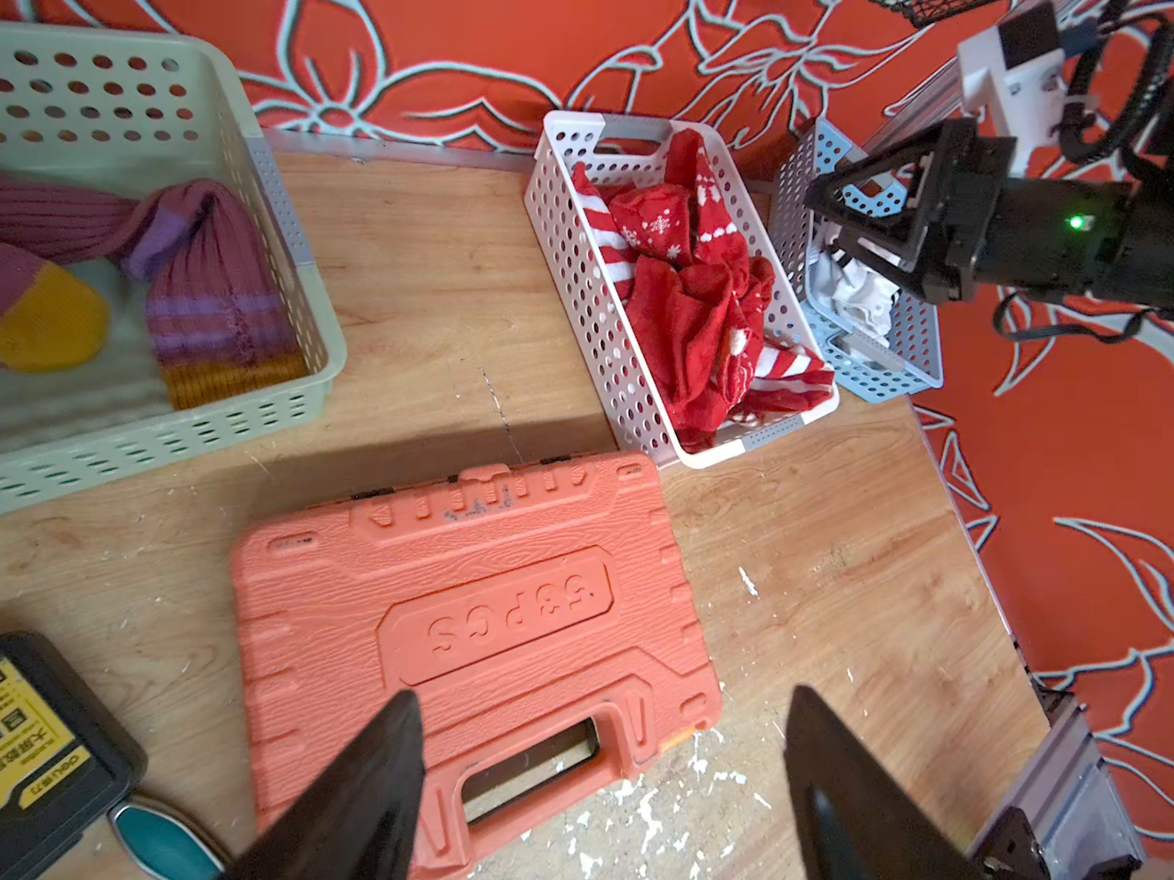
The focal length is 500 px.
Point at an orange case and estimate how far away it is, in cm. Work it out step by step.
Pixel: (496, 591)
Edges: (248, 728), (697, 619)
Size in pixels = √((697 - 248)² + (728 - 619)²) = 462 px
Physical size ≈ 26.2 cm
Distance from the camera = focal length · physical size / size in pixels = 500 · 26.2 / 462 = 28.4 cm
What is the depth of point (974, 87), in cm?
30.2
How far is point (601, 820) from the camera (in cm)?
33.8
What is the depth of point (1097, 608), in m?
0.62
